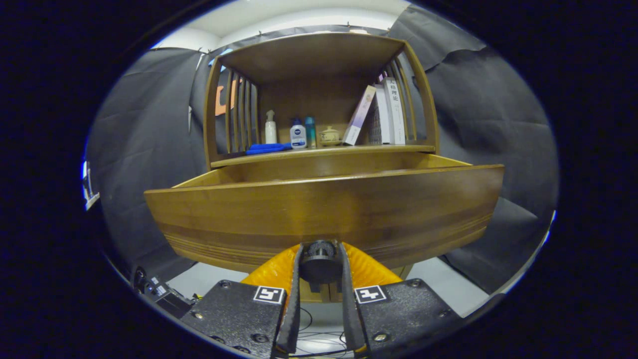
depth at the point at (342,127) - 0.609 m
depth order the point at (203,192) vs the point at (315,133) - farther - the point at (315,133)
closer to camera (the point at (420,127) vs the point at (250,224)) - the point at (250,224)
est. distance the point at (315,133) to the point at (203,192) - 0.528 m
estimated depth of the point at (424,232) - 0.148 m
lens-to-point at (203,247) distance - 0.158 m
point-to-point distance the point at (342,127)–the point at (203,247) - 0.622 m
